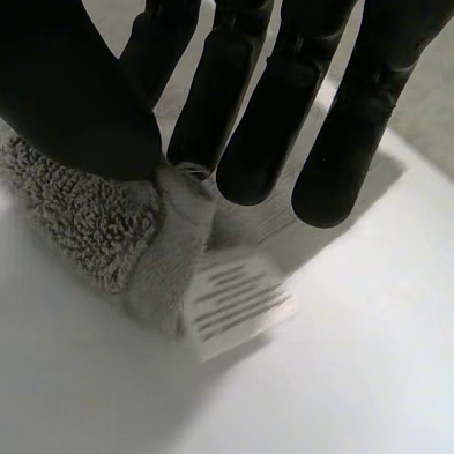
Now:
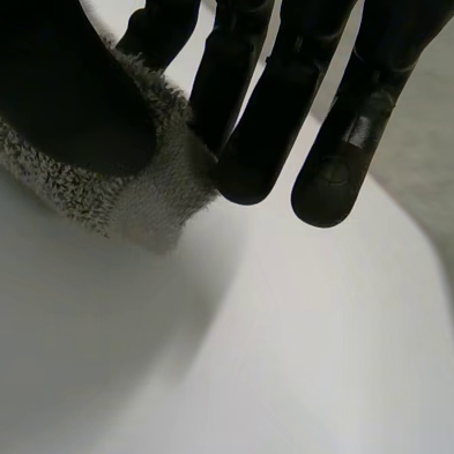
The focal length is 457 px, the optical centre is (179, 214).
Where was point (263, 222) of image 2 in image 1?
out of view
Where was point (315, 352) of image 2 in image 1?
out of view
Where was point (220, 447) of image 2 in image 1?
out of view
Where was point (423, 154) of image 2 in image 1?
out of view
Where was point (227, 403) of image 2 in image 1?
out of view
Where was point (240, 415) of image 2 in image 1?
out of view
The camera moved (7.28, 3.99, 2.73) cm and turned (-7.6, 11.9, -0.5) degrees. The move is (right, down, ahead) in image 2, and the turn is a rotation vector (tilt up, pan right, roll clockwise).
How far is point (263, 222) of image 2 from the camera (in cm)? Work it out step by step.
Match in image 1: out of view, so can't triangulate
Depth ≈ 26.2 cm
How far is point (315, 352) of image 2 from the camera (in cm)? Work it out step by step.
Match in image 1: out of view, so can't triangulate
Depth ≈ 22.6 cm
